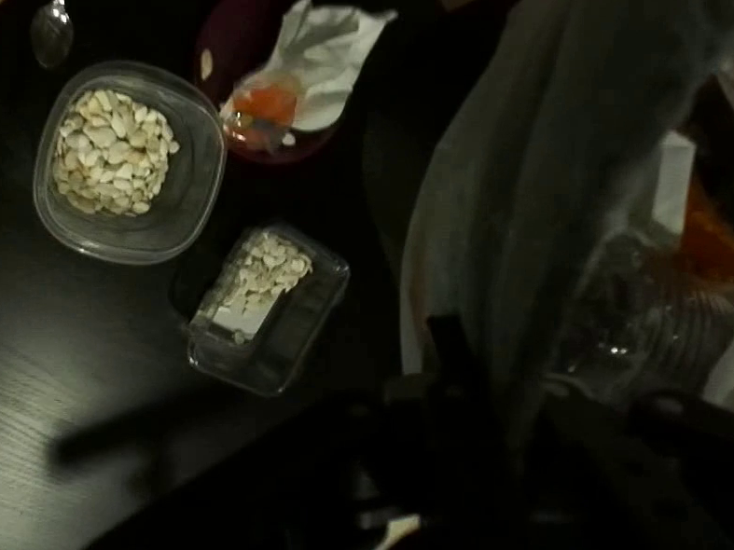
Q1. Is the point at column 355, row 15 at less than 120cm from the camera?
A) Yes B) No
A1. A)

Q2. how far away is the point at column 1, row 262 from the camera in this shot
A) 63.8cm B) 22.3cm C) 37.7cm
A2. A)

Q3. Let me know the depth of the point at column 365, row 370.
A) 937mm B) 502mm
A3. A)

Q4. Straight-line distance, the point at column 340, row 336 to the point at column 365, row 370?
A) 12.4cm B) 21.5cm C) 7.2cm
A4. C)

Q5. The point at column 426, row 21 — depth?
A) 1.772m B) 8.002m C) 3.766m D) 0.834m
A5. D)

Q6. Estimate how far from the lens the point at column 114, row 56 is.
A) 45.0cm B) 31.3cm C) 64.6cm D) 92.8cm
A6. C)

